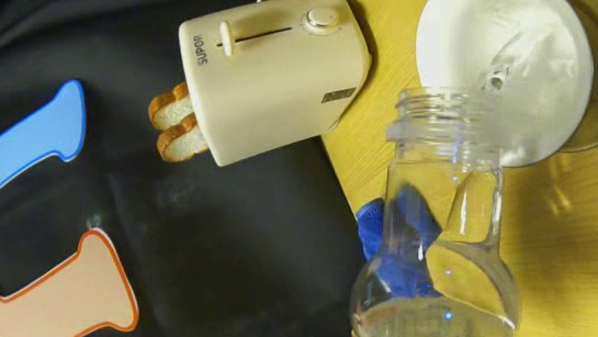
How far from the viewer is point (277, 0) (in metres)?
0.30

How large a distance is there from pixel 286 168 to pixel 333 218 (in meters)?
0.11

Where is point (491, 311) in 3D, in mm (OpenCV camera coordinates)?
(53, 46, 81)

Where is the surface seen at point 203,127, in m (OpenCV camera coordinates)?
(-0.086, -0.043, 0.302)

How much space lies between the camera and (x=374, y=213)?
0.29 m

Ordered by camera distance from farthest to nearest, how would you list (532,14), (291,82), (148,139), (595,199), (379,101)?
(148,139)
(379,101)
(291,82)
(595,199)
(532,14)

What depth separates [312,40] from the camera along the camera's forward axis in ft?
0.93

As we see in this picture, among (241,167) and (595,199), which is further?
(241,167)

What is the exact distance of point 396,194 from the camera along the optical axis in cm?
9.8

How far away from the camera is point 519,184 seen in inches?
6.96

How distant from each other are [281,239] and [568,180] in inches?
15.08

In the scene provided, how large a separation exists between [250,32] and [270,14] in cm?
2.7

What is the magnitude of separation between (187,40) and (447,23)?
8.69 inches

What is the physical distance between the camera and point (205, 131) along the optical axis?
1.011 ft

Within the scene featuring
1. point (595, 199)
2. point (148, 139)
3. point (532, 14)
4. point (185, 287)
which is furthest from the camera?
point (148, 139)

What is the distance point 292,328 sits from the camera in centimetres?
42.4

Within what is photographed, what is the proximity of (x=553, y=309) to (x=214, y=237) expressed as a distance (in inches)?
16.04

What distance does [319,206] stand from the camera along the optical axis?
494 millimetres

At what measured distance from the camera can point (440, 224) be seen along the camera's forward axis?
3.52 inches

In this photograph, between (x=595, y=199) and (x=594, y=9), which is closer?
(x=594, y=9)

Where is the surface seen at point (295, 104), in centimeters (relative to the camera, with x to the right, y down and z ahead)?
(-0.6, -6.5, 31.5)

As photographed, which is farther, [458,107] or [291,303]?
[291,303]

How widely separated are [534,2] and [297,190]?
1.400 ft
